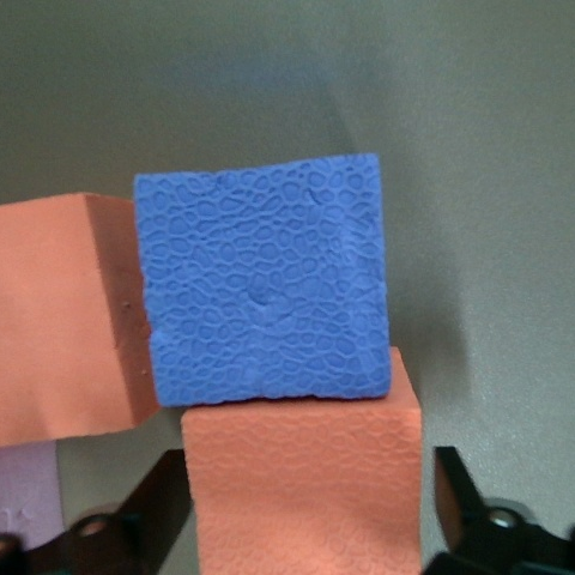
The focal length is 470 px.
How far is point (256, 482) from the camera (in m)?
0.11
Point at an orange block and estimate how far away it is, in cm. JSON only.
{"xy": [302, 478], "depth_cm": 11.3}
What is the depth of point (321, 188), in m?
0.11
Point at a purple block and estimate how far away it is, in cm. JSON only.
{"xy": [10, 494], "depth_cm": 15.8}
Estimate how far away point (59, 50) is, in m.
0.17
